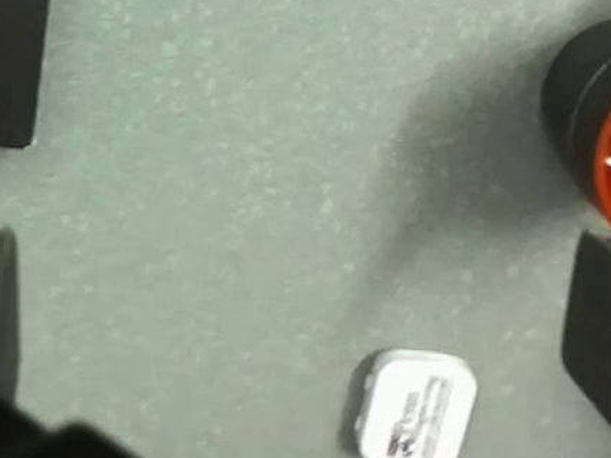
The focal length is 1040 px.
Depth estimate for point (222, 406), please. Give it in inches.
21.2 in
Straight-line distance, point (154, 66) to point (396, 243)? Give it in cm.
14.4 cm
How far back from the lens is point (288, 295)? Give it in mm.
521 mm
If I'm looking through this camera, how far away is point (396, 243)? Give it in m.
0.518 m
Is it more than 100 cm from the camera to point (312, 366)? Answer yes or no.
no
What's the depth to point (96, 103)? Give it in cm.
47.3 cm
